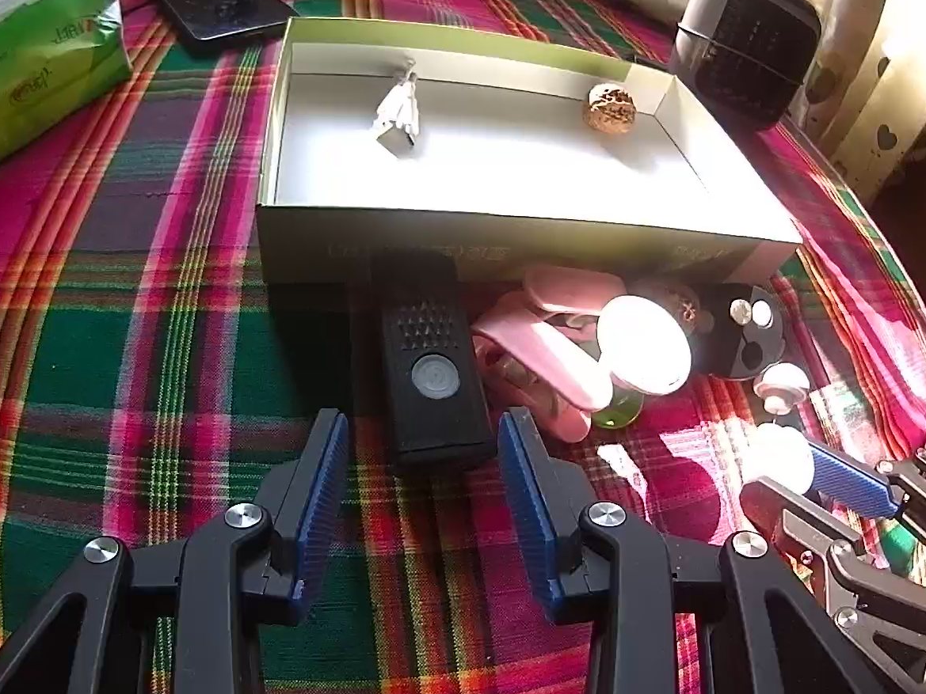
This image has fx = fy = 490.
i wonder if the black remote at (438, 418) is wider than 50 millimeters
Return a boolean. false
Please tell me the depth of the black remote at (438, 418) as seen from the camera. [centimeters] approx. 12 centimeters
